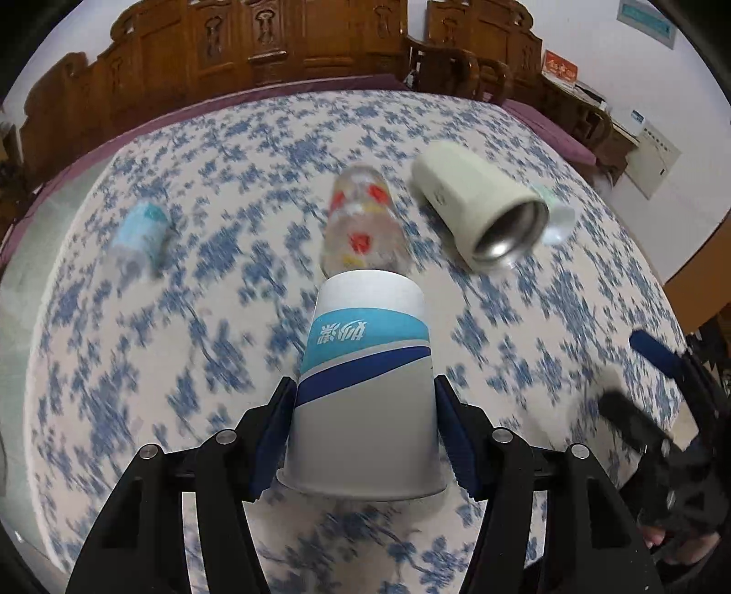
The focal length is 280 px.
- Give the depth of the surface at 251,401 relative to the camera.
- 17.8 cm
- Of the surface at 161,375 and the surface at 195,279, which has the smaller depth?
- the surface at 161,375
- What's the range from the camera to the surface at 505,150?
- 40.4 cm
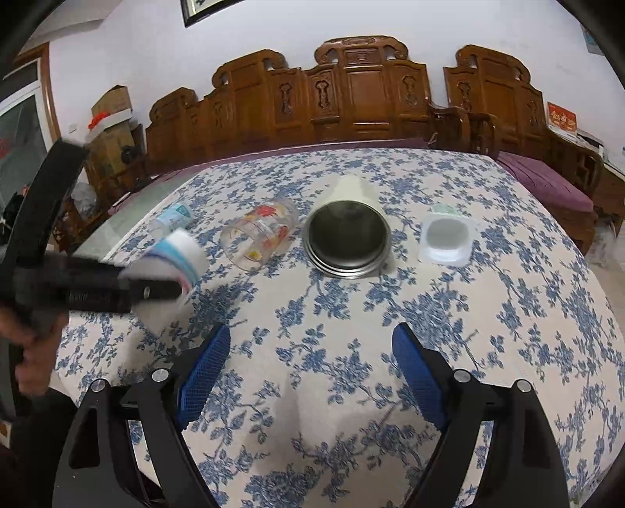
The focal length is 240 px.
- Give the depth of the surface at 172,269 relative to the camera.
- 17.8 cm
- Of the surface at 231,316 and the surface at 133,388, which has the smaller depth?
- the surface at 133,388
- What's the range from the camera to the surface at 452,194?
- 37.6 cm
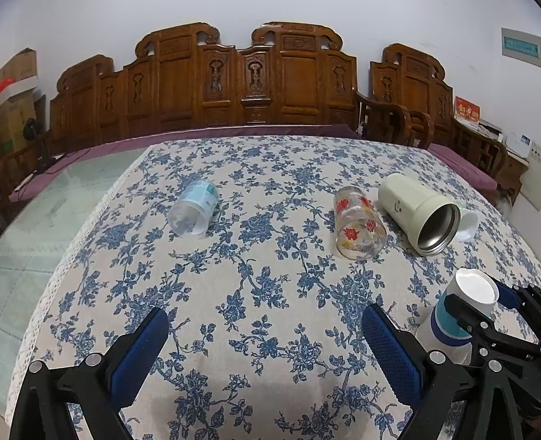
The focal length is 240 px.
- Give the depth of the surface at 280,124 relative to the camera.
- 128.6 cm
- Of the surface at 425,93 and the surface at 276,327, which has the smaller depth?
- the surface at 276,327
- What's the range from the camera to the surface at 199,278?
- 26.7 cm
